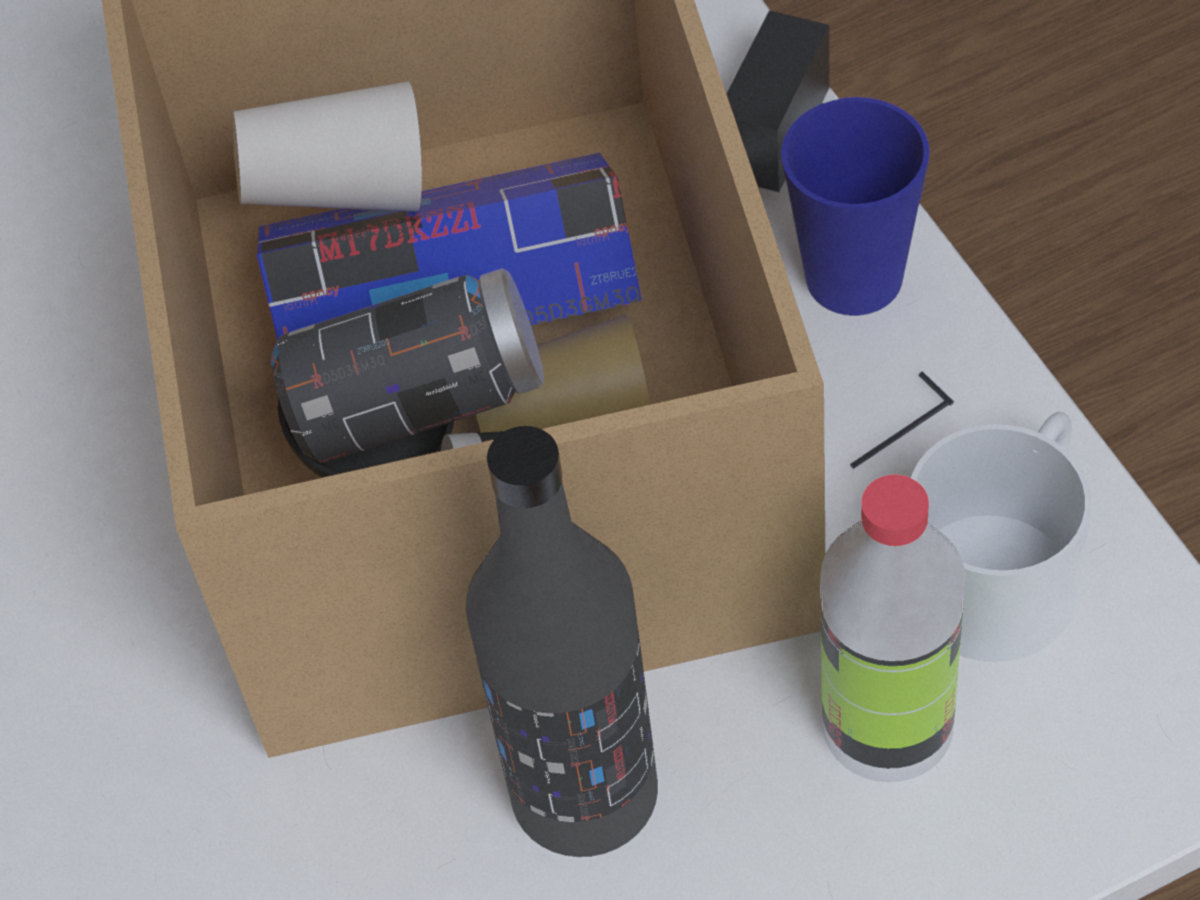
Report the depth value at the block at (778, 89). 4.8 ft
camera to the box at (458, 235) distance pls 4.5 ft
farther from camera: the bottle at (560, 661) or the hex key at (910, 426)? The hex key
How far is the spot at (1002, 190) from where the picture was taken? 8.5 ft
